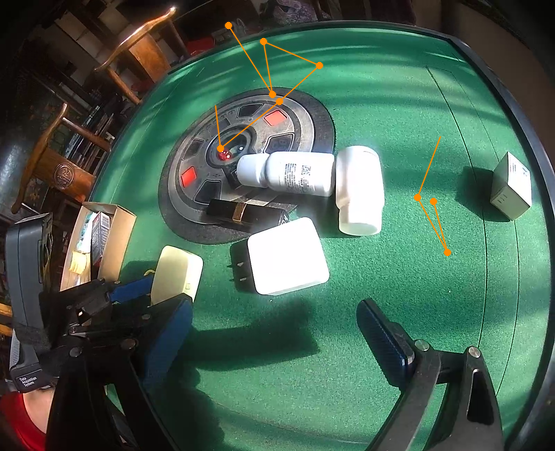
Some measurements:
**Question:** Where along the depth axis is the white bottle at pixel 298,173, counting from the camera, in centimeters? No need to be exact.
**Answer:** ~15cm.

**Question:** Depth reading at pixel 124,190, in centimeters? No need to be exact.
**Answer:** ~30cm.

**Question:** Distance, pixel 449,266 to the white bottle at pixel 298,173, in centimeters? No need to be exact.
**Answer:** ~14cm.

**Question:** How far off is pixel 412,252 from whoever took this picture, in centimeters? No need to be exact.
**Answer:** ~14cm.

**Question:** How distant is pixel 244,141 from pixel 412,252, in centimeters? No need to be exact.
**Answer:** ~20cm.

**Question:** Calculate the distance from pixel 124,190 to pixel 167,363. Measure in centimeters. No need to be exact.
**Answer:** ~34cm.

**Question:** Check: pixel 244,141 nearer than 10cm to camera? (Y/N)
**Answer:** N.

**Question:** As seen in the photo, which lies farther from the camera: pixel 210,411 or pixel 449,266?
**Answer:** Pixel 210,411.

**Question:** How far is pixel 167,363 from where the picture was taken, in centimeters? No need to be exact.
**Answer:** ~7cm.

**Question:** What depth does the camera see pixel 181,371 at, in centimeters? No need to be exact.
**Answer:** ~17cm.

